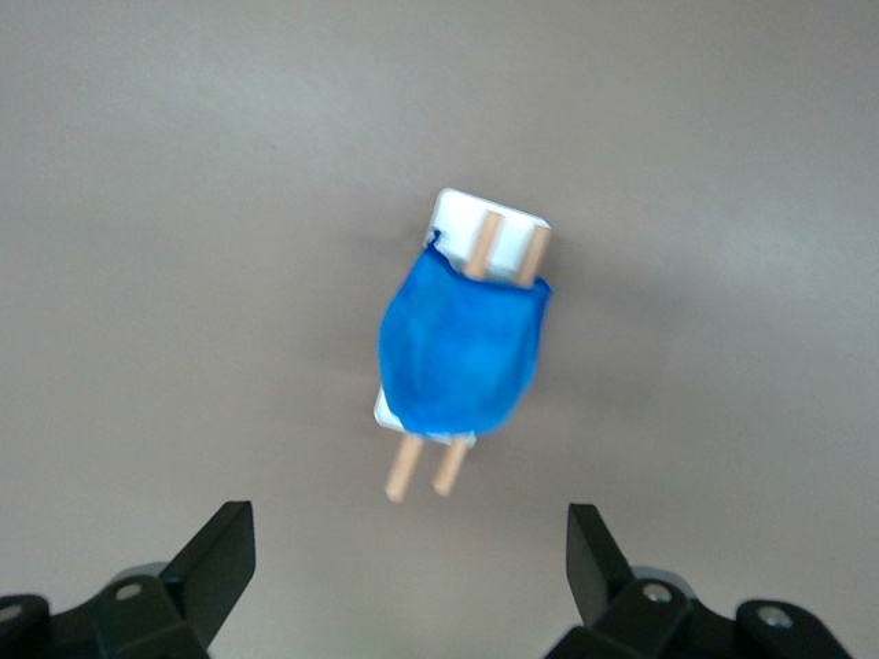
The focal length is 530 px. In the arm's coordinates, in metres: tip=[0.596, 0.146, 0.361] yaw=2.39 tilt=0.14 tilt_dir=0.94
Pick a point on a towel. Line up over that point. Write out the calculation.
Towel: at (459, 350)
Spot straight below the gripper: (424, 338)
Error right in the image: about 0.027 m
Error up in the image: about -0.005 m
Image right, in the arm's axes = (cos(yaw), sin(yaw)) = (cos(2.39), sin(2.39)) = (-0.731, 0.683)
Image up, in the arm's axes = (-sin(yaw), cos(yaw)) = (-0.683, -0.731)
Move = error right * image right + error up * image up = 0.027 * (-0.731, 0.683) + (-0.005) * (-0.683, -0.731) = (-0.016, 0.022) m
New position = tip + move = (0.596, 0.146) + (-0.016, 0.022) = (0.580, 0.168) m
Distance to move = sqrt((-0.016)^2 + 0.022^2) = 0.027 m
Lined up to begin with (within 0.02 m)? 0.027 >= 0.02, so no
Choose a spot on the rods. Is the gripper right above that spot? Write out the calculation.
Rods: at (404, 470)
Spot straight below the gripper: (424, 338)
Error right in the image: about -0.018 m
Error up in the image: about -0.105 m
Image right, in the arm's axes = (cos(yaw), sin(yaw)) = (cos(2.39), sin(2.39)) = (-0.731, 0.683)
Image up, in the arm's axes = (-sin(yaw), cos(yaw)) = (-0.683, -0.731)
Move = error right * image right + error up * image up = -0.018 * (-0.731, 0.683) + (-0.105) * (-0.683, -0.731) = (0.085, 0.064) m
New position = tip + move = (0.596, 0.146) + (0.085, 0.064) = (0.681, 0.210) m
Distance to move = sqrt(0.085^2 + 0.064^2) = 0.106 m
Lined up (within 0.02 m)? 0.106 >= 0.02, so no
